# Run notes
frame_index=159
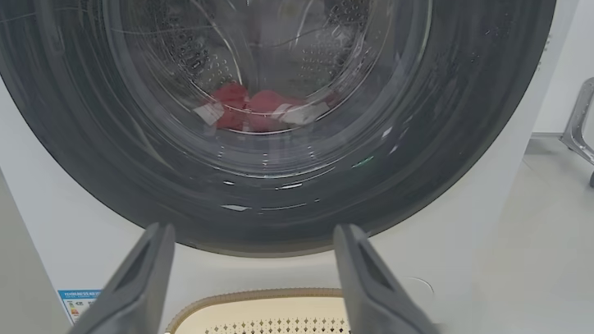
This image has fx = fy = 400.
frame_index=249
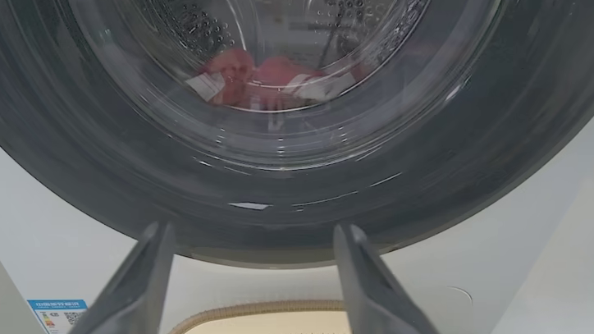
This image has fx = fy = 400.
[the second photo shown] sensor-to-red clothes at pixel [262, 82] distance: 39cm.
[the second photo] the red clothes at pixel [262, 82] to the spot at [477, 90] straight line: 19cm.
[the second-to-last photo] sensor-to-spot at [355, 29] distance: 42cm.
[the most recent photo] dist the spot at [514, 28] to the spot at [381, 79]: 11cm.
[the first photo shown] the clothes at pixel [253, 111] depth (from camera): 49cm.
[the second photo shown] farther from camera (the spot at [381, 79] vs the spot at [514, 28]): The spot at [381, 79].
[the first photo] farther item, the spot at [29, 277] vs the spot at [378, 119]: The spot at [29, 277].
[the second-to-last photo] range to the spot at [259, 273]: 50cm.
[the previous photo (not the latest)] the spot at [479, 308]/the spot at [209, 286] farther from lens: The spot at [479, 308].
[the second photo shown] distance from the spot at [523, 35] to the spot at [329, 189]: 17cm.
